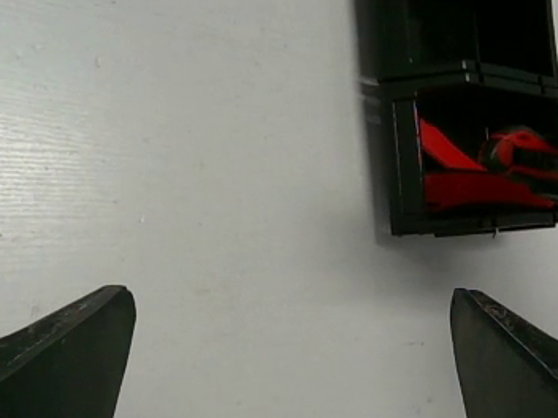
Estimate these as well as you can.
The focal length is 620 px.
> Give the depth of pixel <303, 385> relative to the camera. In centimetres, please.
44.2 centimetres
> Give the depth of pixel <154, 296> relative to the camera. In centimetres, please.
38.6 centimetres
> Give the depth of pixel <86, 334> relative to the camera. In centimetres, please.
12.3 centimetres
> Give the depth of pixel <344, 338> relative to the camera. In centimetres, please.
47.0 centimetres
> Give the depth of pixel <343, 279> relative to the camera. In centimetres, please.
47.5 centimetres
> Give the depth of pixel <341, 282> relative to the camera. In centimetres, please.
47.5 centimetres
